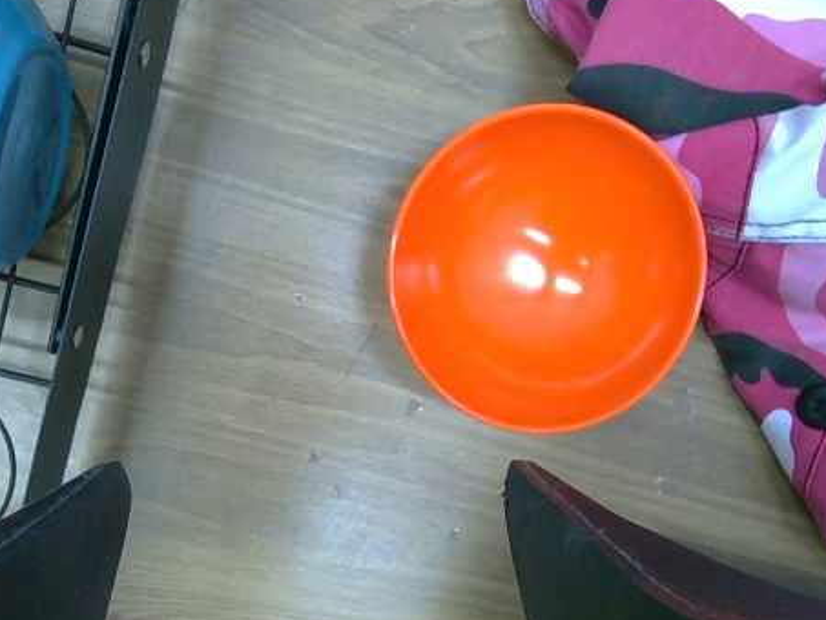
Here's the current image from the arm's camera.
Q1. Would you say the red-orange bowl @ 546,270 is wider than 20 centimeters? Yes or no?
A1. No

Q2. between the rack @ 68,281 and the red-orange bowl @ 546,270 which is further from camera
A2. Depth comparison of the rack @ 68,281 and the red-orange bowl @ 546,270: the farther is the red-orange bowl.

